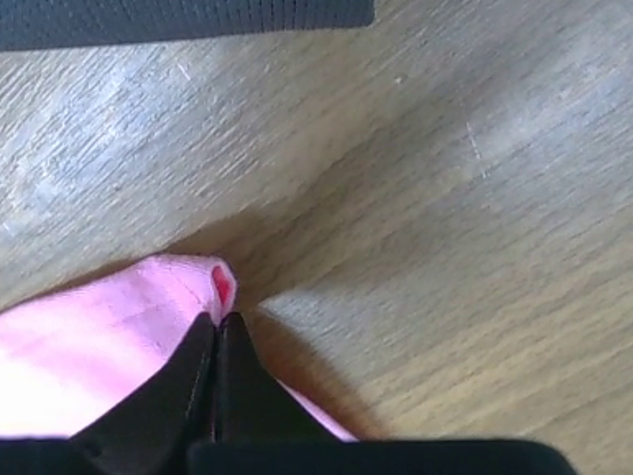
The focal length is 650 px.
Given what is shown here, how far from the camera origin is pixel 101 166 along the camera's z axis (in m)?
0.142

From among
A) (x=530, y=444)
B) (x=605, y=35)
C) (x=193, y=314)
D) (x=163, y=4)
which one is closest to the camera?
(x=530, y=444)

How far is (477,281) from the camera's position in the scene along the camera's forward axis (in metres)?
0.150

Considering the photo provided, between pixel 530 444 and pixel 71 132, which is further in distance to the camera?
pixel 71 132

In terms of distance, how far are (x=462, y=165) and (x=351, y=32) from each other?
36 mm

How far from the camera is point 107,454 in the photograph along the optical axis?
7.1cm

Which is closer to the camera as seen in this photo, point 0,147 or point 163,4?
point 163,4

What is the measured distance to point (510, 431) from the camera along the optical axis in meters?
0.169

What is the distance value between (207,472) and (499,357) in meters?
0.136

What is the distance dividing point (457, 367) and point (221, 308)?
5.9 cm

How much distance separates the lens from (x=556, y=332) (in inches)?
6.11

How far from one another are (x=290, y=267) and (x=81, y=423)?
7.7 cm

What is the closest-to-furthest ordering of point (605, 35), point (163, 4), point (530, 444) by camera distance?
point (530, 444), point (163, 4), point (605, 35)

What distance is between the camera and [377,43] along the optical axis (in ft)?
0.419

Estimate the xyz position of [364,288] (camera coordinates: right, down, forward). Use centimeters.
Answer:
(1.1, 1.2, 15.3)

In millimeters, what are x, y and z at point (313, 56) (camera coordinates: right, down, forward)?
(-1, -36, 129)

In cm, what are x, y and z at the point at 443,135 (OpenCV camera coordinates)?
(2.5, -2.1, 13.5)

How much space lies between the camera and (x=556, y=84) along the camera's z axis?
13.0cm

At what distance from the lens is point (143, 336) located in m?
0.158

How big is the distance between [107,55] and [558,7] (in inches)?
3.46

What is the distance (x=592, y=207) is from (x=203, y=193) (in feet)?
0.272

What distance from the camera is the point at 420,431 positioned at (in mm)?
171

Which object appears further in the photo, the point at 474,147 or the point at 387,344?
the point at 387,344
